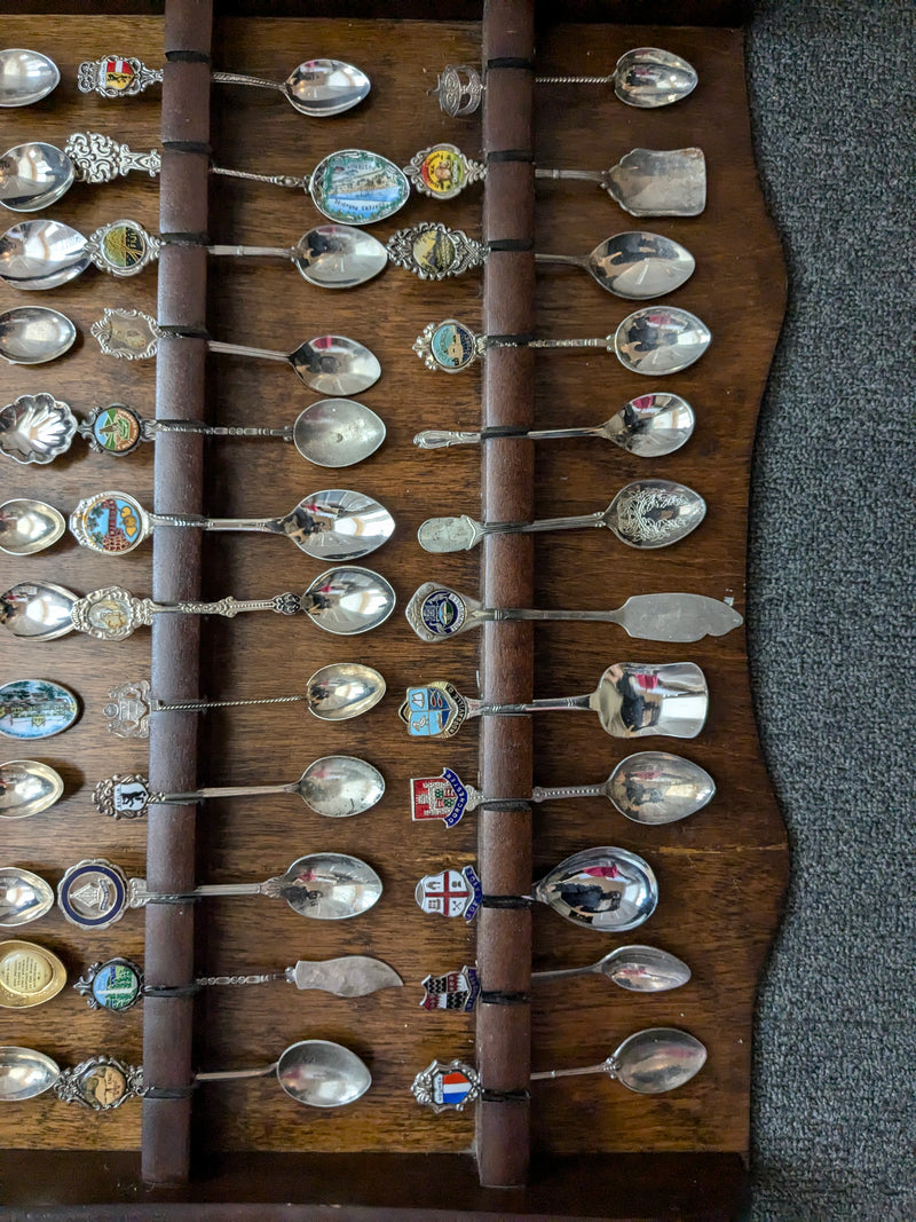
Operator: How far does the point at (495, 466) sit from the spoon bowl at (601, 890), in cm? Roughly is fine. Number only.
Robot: 16
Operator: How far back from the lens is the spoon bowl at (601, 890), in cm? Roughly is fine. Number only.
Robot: 39
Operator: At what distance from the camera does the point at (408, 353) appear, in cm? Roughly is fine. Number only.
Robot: 40
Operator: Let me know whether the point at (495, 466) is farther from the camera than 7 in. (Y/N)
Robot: Y.
